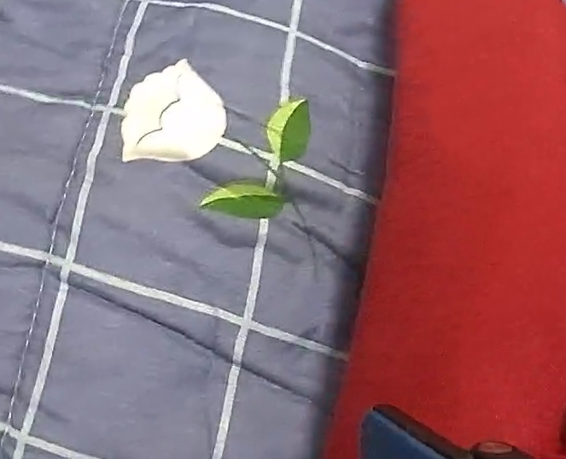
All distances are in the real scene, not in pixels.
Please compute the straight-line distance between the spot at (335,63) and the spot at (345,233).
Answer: 8.2 centimetres.
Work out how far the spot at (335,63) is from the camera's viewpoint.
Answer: 28.8 centimetres.
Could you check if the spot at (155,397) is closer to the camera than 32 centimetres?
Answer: Yes.
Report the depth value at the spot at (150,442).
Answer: 22.5 centimetres.
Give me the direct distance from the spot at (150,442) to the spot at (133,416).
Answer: 1.2 centimetres.
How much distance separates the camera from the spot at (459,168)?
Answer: 25.8 centimetres.
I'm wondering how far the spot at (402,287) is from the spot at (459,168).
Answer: 5.8 centimetres.
